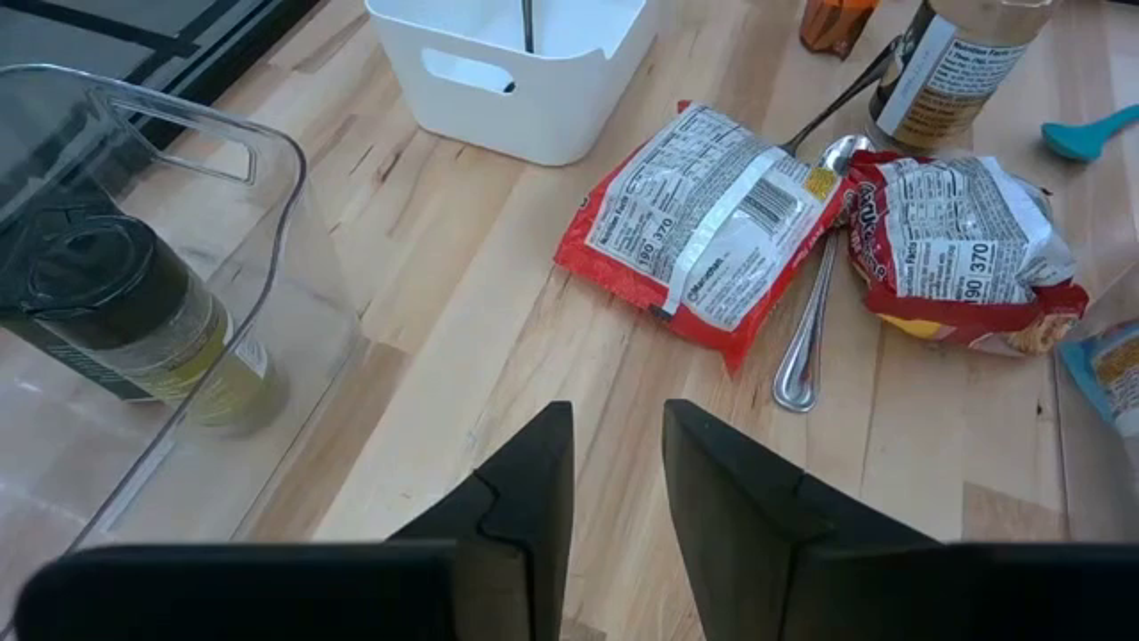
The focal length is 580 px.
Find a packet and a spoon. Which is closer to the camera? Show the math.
Packet: pixel (698, 225), depth ~ 27.9 cm
Spoon: pixel (1074, 141), depth ~ 35.3 cm
Compare the depths: 27.9 < 35.3
Answer: packet
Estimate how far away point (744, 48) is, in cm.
42.3
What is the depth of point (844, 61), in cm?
41.4
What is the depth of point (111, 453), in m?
0.27
